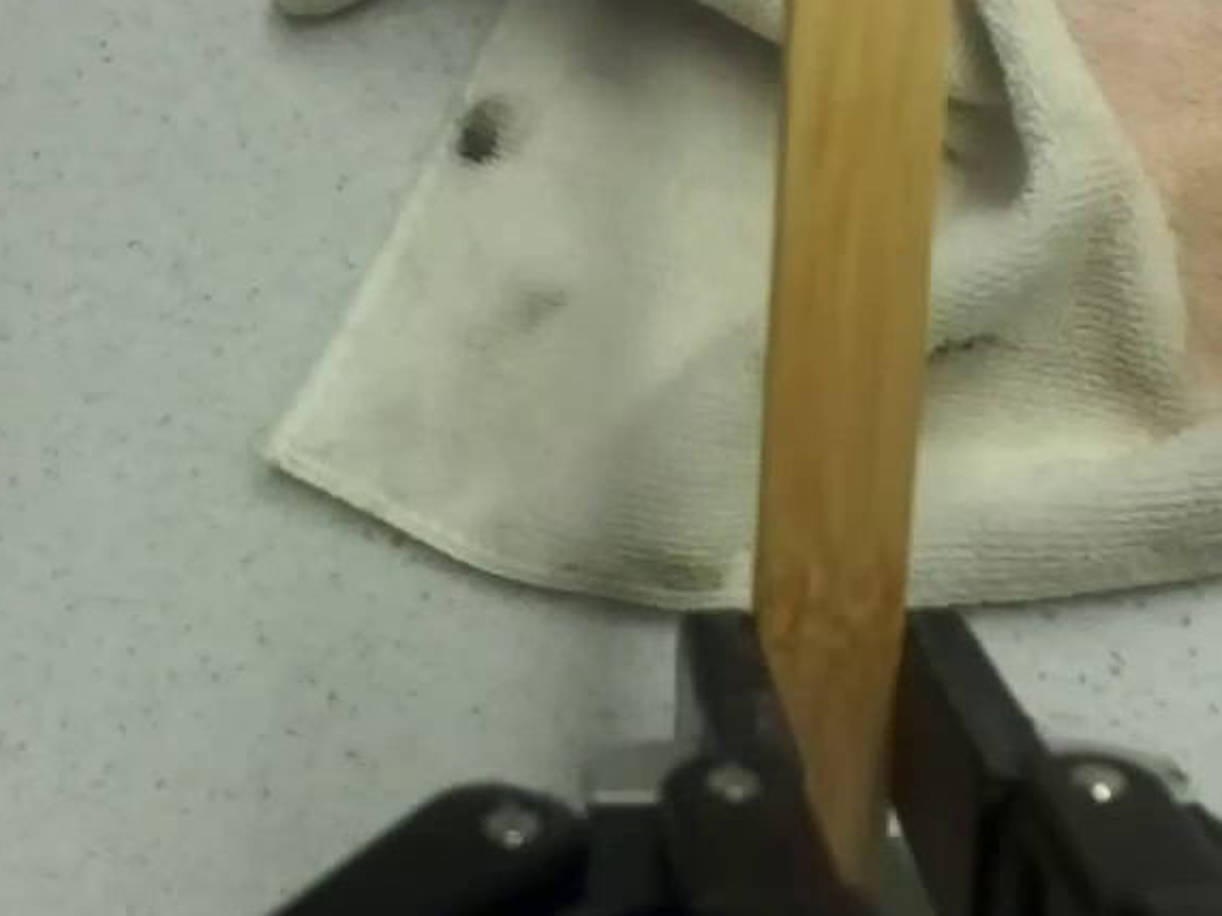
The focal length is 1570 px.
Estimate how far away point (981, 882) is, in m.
0.140
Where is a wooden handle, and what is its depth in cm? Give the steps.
Position in the image: (867, 326)
Edge pixels: (774, 302), (925, 311)
Span in pixels = √((925 - 774)² + (311 - 302)²) = 151 px
Actual span ≈ 1.5 cm
Distance = focal length · actual span / span in pixels = 1570 · 1.5 / 151 = 15.6 cm
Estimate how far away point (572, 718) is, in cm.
29.6
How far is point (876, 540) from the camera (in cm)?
16.4
